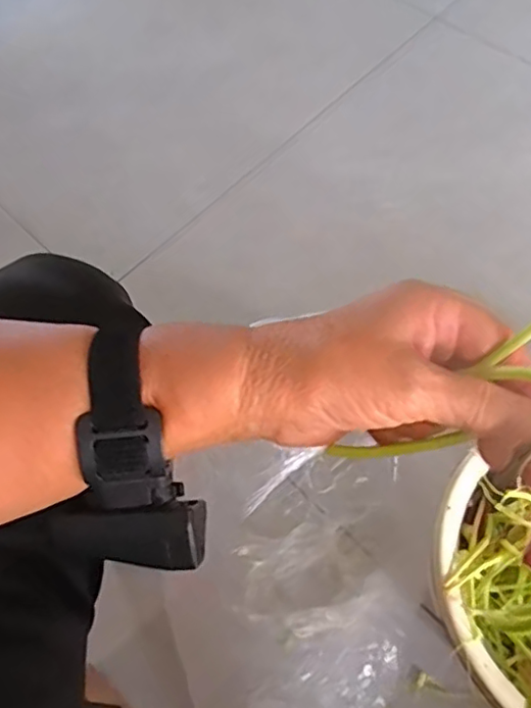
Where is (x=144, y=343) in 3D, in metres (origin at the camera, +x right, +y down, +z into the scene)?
(-0.054, -0.005, 0.270)

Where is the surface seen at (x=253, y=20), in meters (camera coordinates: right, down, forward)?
(-0.029, -0.784, 1.409)

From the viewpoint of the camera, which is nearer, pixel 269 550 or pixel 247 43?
pixel 269 550

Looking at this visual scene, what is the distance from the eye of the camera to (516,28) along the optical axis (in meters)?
1.11

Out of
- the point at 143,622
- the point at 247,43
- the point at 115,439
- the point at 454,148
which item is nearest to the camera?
the point at 115,439

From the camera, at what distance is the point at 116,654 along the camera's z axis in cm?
64.0

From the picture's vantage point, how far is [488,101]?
0.97 m

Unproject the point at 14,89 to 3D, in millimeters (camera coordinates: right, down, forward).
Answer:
(-529, -558, 1257)

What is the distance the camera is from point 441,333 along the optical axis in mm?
265

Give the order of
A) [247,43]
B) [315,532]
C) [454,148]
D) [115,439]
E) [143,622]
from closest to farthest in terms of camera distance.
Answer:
[115,439] < [143,622] < [315,532] < [454,148] < [247,43]

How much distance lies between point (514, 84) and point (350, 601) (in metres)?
0.83

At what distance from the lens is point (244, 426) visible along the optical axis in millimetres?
270

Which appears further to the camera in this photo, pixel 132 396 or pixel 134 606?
pixel 134 606

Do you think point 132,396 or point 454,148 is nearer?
point 132,396

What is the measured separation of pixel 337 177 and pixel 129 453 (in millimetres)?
746

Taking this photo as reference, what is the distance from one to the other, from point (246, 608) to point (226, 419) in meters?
0.49

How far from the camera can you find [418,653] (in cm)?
66.4

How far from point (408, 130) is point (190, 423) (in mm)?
830

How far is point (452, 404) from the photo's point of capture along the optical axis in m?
0.25

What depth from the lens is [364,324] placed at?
25.6 centimetres

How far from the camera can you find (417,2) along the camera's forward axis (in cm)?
143.0

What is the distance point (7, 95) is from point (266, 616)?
115.1cm

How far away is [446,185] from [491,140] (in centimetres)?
11.8
